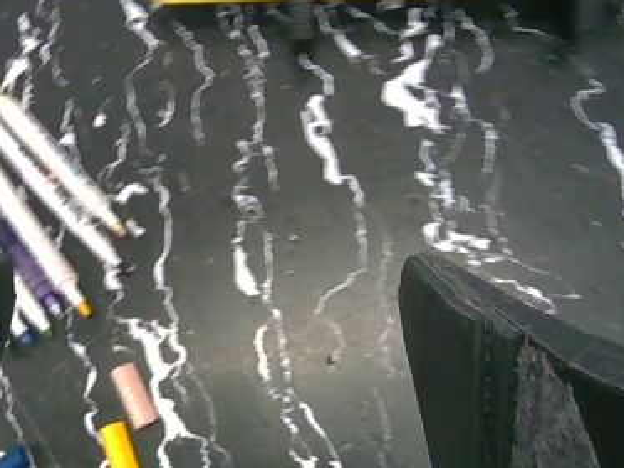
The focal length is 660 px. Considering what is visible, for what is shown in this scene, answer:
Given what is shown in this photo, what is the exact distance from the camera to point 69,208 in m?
0.338

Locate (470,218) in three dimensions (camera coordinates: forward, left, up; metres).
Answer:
(0.343, -0.079, 0.008)

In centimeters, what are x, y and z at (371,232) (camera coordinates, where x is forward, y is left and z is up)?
(34.2, -3.0, 0.1)

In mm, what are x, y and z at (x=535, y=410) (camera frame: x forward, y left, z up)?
(91, -29, -23)

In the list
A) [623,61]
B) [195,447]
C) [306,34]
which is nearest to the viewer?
[195,447]

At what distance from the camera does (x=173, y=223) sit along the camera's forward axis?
0.345 m

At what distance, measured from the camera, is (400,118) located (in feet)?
1.173

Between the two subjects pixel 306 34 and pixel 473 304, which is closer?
pixel 473 304

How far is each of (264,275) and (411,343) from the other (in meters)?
0.199

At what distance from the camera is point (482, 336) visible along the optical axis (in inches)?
4.21

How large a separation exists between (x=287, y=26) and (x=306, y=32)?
0.038 metres

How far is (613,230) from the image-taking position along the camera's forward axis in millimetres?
341

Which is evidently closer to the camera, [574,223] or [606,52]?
[574,223]

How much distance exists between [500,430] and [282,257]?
0.795ft

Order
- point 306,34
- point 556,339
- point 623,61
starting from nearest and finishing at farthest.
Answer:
point 556,339 → point 306,34 → point 623,61

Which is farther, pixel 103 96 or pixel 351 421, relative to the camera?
pixel 103 96

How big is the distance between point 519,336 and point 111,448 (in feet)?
0.857

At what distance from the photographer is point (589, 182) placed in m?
0.347

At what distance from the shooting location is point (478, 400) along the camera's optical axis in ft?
0.358

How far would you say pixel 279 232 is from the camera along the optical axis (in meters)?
0.343

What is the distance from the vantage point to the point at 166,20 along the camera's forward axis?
14.79 inches

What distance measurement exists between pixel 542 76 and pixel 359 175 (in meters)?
0.113

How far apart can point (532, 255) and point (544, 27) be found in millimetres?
129
